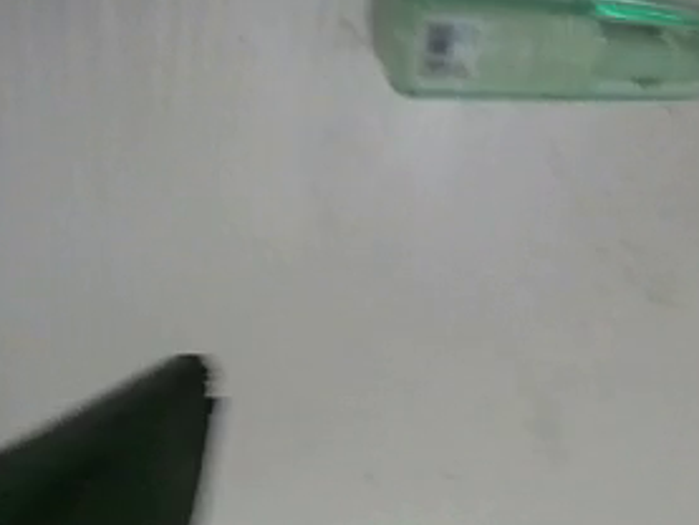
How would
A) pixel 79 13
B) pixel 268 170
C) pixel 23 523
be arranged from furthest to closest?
pixel 268 170 > pixel 79 13 > pixel 23 523

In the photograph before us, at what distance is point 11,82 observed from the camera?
22.3cm

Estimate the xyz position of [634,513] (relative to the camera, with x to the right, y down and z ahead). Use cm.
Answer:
(9.8, 8.7, 33.5)

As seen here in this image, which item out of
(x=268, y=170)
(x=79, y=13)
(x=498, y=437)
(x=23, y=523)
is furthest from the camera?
(x=498, y=437)

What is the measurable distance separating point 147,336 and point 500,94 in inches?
4.32

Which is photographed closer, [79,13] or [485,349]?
[79,13]

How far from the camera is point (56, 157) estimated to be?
234mm

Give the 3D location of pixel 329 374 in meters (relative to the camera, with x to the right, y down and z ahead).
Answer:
(-0.005, 0.031, 0.281)

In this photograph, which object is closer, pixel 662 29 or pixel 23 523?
pixel 23 523

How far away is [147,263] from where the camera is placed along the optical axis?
253 mm

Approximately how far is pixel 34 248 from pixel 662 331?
173 millimetres

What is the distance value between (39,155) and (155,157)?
25mm

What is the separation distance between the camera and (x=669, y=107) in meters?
0.246

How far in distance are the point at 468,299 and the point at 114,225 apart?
0.305 ft

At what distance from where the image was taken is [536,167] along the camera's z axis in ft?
0.823

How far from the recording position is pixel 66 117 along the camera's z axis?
0.229 metres

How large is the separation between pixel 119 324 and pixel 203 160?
51mm

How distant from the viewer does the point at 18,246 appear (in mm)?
246

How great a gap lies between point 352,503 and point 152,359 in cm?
8.2

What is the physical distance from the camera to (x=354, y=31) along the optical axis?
0.738 feet

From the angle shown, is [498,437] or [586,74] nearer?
[586,74]

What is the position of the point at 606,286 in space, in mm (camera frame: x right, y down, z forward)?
(73, 7, 276)

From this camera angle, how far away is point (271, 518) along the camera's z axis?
0.310 m
